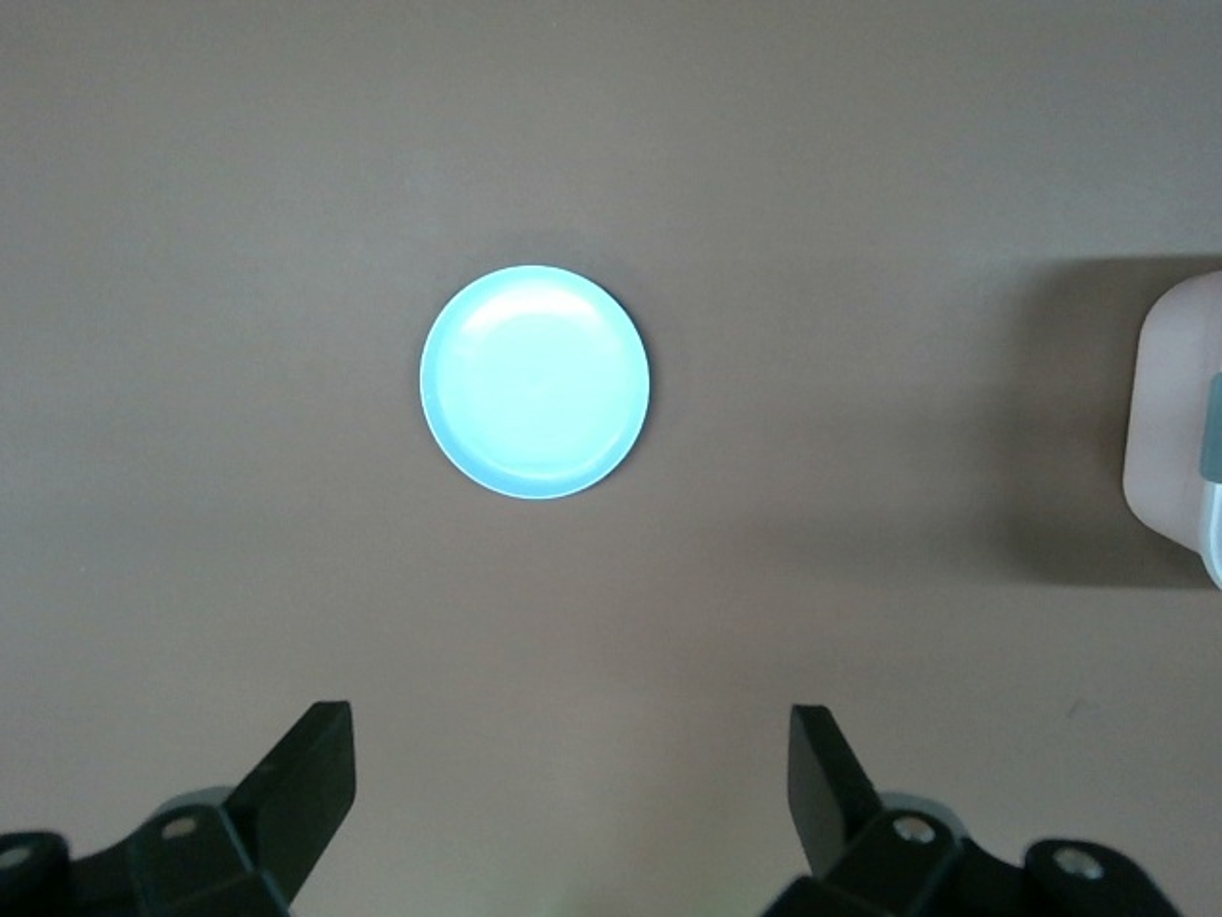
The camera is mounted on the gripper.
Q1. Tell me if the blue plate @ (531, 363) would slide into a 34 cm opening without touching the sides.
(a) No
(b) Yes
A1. (b) Yes

